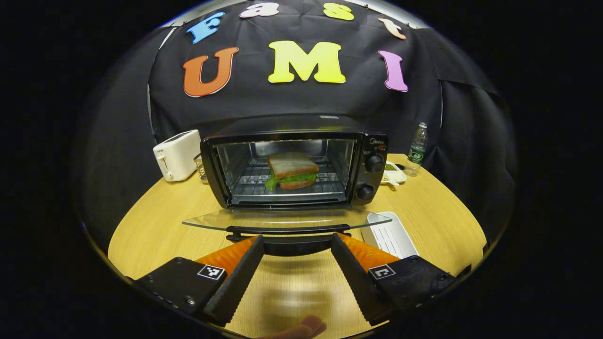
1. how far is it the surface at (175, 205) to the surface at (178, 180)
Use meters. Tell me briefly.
approx 0.143 m
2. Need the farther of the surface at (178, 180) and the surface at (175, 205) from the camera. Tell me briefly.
The surface at (178, 180), by depth.
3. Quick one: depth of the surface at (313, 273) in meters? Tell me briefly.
I'd estimate 0.183 m.
